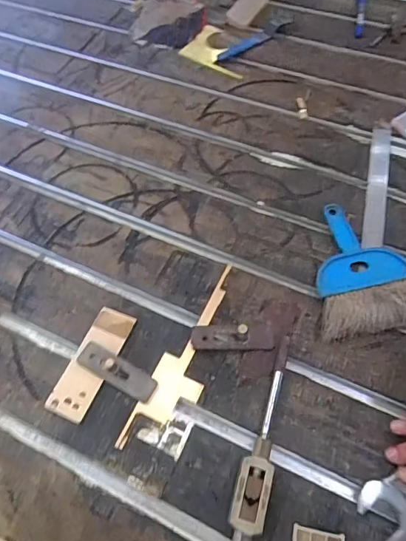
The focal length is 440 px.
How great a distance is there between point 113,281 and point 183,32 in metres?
0.53

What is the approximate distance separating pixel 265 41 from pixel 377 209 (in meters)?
0.41

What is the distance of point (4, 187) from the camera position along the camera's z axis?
681 mm

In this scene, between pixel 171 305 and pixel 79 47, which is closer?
pixel 171 305

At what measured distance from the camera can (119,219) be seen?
0.64m

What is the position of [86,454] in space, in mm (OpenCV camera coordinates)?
(-128, 202, 491)

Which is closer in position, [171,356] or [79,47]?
[171,356]

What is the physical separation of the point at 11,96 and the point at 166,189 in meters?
0.36

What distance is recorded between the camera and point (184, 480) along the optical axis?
1.550ft

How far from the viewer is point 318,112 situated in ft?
2.38

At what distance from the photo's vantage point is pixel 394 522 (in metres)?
0.44

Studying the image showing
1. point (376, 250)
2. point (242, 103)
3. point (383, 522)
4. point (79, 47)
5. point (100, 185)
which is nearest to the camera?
point (383, 522)

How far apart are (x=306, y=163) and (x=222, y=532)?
49.9 centimetres

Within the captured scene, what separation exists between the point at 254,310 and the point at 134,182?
27.3cm

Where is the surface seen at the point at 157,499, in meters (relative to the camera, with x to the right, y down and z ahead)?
(-0.048, 0.239, 0.468)

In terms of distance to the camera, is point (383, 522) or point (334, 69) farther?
point (334, 69)

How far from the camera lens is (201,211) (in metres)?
0.63

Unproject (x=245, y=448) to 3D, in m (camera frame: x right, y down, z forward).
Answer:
(0.045, 0.190, 0.477)

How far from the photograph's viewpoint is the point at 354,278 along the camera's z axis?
0.56 metres

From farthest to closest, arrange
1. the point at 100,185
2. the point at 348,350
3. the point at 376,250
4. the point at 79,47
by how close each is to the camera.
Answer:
the point at 79,47, the point at 100,185, the point at 376,250, the point at 348,350

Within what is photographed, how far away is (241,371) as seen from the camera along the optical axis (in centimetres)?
51.6

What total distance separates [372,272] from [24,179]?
0.53 m

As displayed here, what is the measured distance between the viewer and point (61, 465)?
1.593 ft
